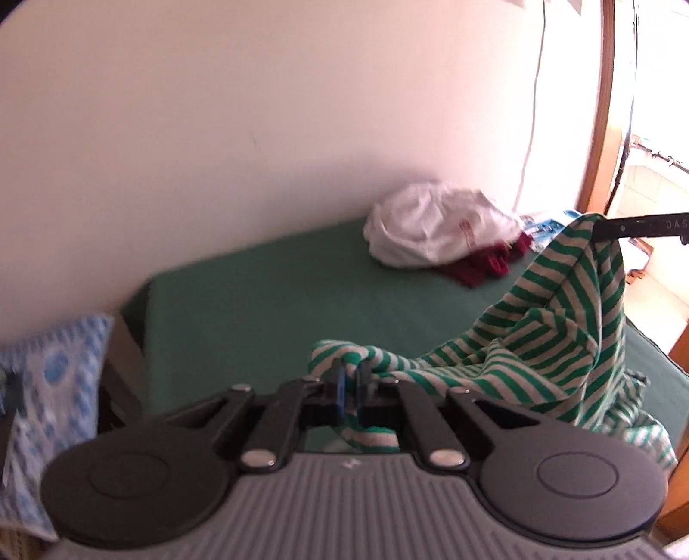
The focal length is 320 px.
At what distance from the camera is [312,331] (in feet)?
1.529

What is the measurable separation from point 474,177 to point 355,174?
1.286 feet

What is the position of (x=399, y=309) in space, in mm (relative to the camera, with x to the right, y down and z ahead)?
(71, 38, 504)

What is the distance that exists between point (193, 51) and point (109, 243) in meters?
0.415

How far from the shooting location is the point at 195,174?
0.541m

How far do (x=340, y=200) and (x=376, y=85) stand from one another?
280 mm

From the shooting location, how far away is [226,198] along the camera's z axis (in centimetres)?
60.0

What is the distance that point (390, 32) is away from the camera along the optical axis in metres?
0.522

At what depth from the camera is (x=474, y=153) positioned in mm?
812

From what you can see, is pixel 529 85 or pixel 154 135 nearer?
pixel 154 135

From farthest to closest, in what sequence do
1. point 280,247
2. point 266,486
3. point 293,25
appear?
point 280,247 → point 293,25 → point 266,486

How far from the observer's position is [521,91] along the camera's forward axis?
744 millimetres

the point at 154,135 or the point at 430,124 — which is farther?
the point at 430,124

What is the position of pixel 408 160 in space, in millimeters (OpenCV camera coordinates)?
(134, -309, 744)

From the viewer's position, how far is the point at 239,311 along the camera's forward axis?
1.650ft

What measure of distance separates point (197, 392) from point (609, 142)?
1.713 meters

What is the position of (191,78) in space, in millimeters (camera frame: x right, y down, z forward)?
(-292, -371, 428)

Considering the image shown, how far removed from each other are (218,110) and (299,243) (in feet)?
1.065

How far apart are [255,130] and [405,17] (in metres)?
0.416

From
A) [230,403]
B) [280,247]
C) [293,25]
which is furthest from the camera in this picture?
[280,247]

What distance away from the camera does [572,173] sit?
107.2 centimetres

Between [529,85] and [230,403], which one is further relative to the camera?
[529,85]

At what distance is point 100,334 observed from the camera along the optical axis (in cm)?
46.7
